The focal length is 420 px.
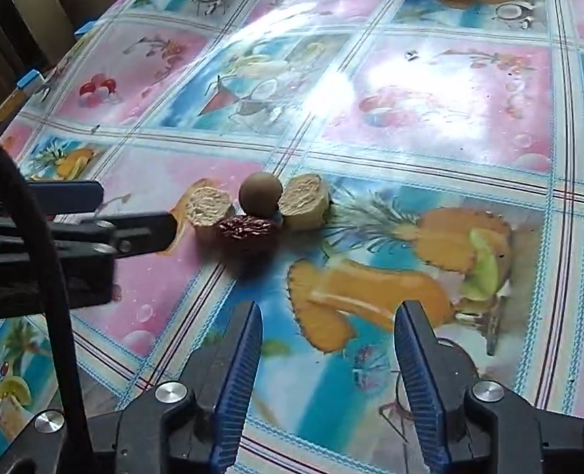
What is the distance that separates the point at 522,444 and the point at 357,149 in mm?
179

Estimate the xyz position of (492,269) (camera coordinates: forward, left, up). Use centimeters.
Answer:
(15.7, -8.2, -1.4)

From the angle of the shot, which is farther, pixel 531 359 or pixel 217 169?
pixel 217 169

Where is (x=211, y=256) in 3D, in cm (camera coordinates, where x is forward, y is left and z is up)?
(20.6, 4.0, -1.0)

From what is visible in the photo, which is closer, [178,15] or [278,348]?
[278,348]

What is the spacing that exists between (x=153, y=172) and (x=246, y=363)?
7.94 inches

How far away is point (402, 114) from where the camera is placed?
224 millimetres

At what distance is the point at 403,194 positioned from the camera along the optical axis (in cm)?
19.3

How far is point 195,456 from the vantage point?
0.211 ft

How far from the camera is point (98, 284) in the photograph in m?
0.126

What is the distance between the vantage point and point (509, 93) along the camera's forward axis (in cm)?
21.0

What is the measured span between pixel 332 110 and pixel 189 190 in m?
0.098

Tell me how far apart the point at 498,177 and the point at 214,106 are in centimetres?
20.0

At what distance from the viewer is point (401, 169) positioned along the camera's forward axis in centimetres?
20.2

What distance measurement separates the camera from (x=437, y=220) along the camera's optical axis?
0.586 feet

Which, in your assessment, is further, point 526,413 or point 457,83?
point 457,83

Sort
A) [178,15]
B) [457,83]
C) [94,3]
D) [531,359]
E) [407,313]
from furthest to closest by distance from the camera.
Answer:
[94,3]
[178,15]
[457,83]
[531,359]
[407,313]

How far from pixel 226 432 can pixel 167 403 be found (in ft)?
0.041

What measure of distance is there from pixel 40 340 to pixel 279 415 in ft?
0.500

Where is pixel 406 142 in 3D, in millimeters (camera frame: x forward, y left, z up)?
(211, -60, 50)

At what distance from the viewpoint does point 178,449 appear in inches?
2.57

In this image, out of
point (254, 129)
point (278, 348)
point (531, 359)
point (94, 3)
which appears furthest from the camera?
point (94, 3)

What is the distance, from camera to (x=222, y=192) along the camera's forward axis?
211mm
